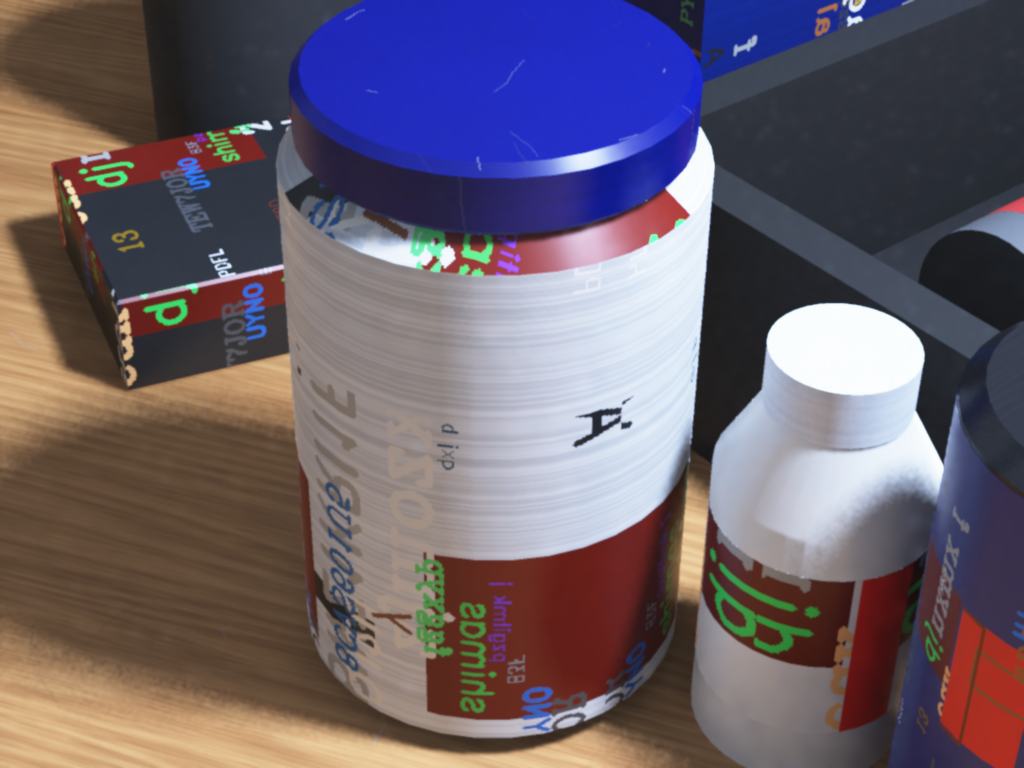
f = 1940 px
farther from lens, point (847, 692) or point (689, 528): Point (689, 528)
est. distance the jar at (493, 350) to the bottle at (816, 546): 7.6cm
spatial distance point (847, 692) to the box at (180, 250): 22.6cm
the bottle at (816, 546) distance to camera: 37.5cm
